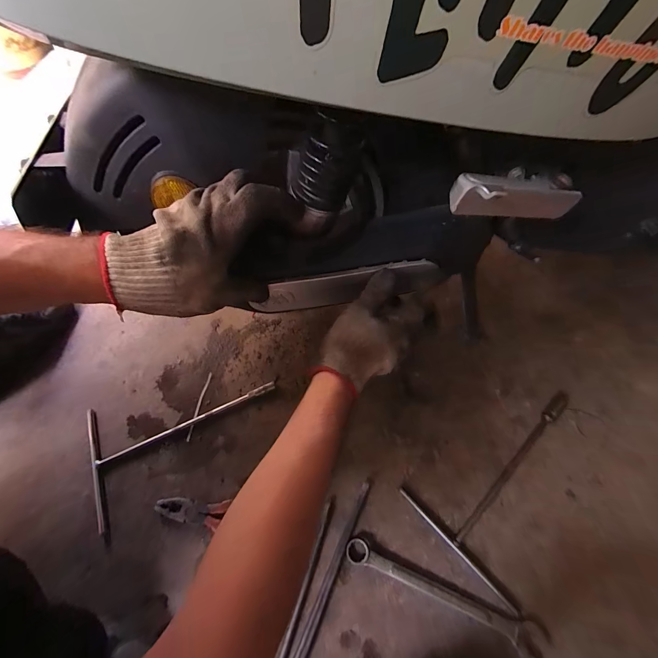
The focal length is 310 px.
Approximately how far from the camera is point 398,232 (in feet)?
1.051

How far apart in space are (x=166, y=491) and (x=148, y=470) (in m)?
0.048

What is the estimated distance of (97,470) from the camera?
1.600ft

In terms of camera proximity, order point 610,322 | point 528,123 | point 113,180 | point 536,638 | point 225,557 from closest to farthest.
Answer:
point 528,123, point 225,557, point 113,180, point 536,638, point 610,322

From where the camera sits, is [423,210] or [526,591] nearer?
[423,210]

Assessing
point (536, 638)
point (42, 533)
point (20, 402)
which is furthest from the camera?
point (20, 402)

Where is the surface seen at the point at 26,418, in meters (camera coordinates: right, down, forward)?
(-0.526, 0.155, 0.537)

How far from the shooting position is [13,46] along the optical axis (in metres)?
1.194

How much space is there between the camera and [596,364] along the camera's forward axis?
0.567m

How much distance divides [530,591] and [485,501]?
4.57 inches

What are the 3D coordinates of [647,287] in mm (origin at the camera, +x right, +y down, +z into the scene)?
(667, -87, 648)

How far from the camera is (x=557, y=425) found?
1.717ft

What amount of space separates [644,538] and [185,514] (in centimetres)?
66.6

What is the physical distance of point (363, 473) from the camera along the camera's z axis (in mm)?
477

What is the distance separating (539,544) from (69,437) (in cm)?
75.7

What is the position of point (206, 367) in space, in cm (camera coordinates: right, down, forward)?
(-22.7, 7.2, 57.4)

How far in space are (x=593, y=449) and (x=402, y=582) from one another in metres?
0.371

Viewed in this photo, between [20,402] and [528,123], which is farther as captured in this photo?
[20,402]

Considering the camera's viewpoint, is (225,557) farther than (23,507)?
No

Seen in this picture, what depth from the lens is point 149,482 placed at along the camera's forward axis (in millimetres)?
480

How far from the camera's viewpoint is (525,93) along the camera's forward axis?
16.9 centimetres

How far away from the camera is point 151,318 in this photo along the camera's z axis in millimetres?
631

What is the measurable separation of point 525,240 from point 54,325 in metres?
0.813
